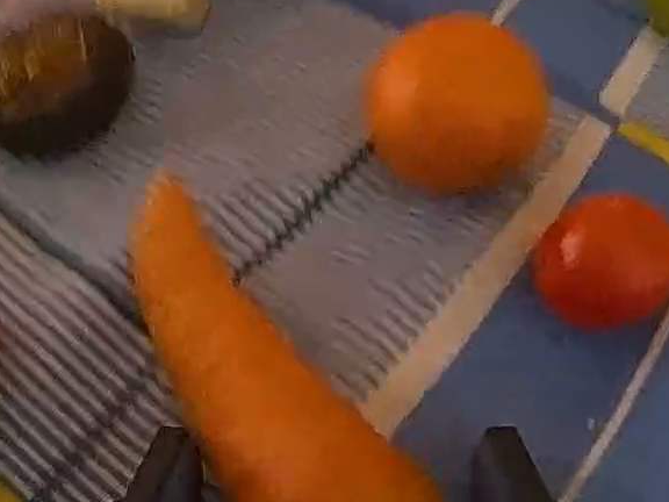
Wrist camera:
Q: Which side of the orange fruit at pixel (455, 100) would I tap, left or right as seen in the image, to move it closer to the small red fruit at pixel (611, 263)?
A: Left.
Q: If the image were spun a whole turn in its own plane, would the small red fruit at pixel (611, 263) lie to the left or right of the orange fruit at pixel (455, 100)?
A: Right.
Q: If the picture loses rows of pixels from its bottom, does the orange fruit at pixel (455, 100) outlast the small red fruit at pixel (611, 263)?
A: Yes.
Q: Suppose the image is mirrored top-to-bottom; is the small red fruit at pixel (611, 263) then positioned higher in it than the orange fruit at pixel (455, 100)?
A: Yes.
